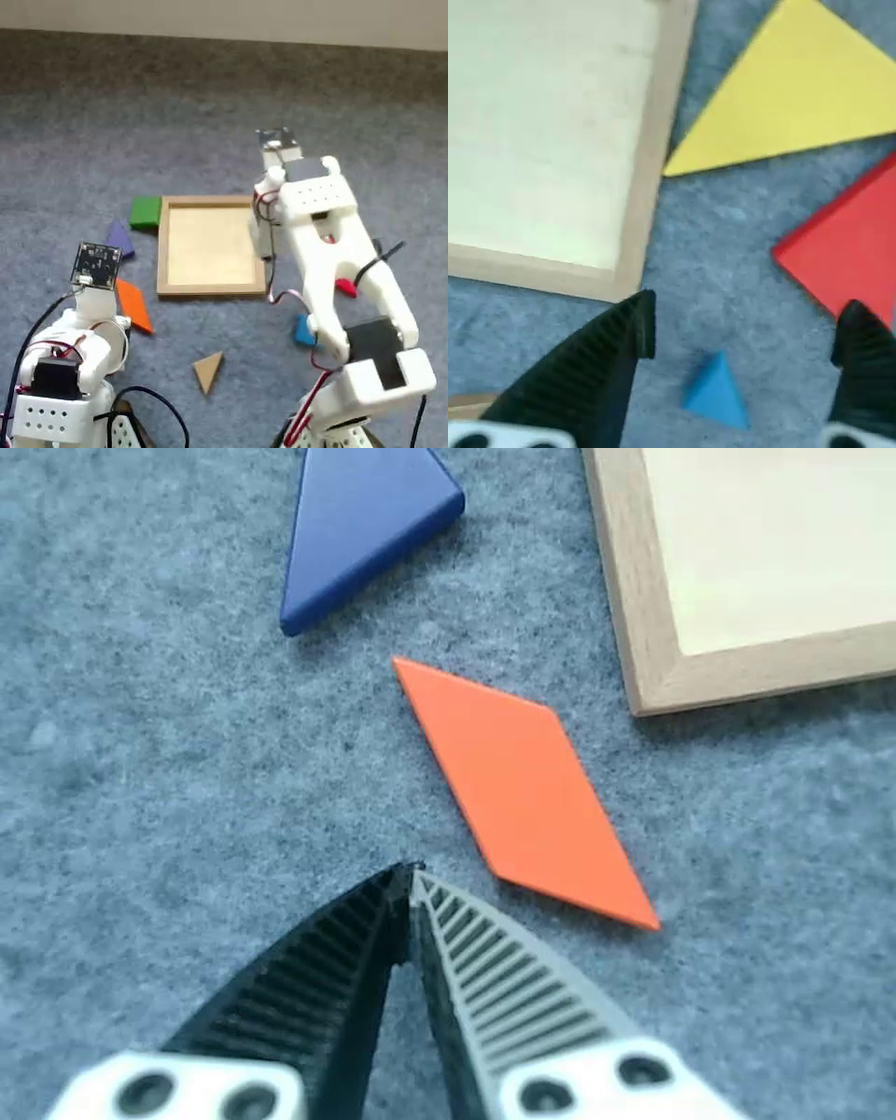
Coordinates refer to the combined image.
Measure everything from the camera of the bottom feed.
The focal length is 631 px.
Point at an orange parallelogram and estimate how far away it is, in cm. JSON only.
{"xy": [525, 791], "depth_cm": 12.3}
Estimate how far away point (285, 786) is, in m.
0.134
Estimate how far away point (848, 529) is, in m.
0.129
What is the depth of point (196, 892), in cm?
13.4
